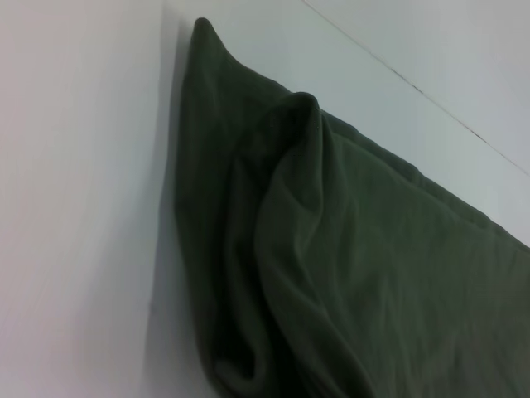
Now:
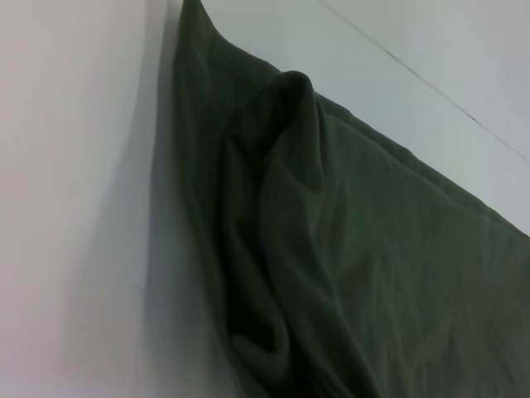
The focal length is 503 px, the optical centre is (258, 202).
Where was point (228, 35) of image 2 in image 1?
[237, 56]
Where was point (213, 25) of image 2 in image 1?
[222, 47]
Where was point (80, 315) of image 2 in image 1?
[93, 333]
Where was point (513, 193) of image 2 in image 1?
[517, 208]
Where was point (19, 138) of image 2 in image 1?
[36, 159]
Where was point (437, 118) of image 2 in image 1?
[441, 135]
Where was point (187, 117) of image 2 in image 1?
[197, 137]
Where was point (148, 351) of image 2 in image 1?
[159, 369]
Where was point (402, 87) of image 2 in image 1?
[407, 104]
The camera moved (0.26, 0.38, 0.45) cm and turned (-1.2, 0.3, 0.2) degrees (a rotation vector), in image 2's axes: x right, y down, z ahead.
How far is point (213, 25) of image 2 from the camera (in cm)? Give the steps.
Same point in image 1: (222, 47)
Lens distortion: small
With the camera's turn undone = (222, 47) rotated by (1.2, -0.3, -0.2) degrees = (219, 35)
Shift in y = 35 - 25 = 10 px
Pixels from centre = 35 - 202 = -167 px
Depth = (focal length * move down - pixels from centre * move ahead) / shift = (503 * 0.38 - (-167) * 0.45) / 10 = (191.14 - (-75.15)) / 10 = 266.29 / 10 = 26.6 cm
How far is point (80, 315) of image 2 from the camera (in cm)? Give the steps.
Same point in image 1: (93, 333)
Lens distortion: small
With the camera's turn undone = (93, 333) rotated by (1.2, -0.3, -0.2) degrees = (91, 323)
Shift in x = 91 - 80 = 11 px
Pixels from centre = 91 - 258 = -167 px
Depth = (focal length * move right - pixels from centre * move ahead) / shift = (503 * 0.26 - (-167) * 0.45) / 11 = (130.78 - (-75.15)) / 11 = 205.93 / 11 = 18.7 cm
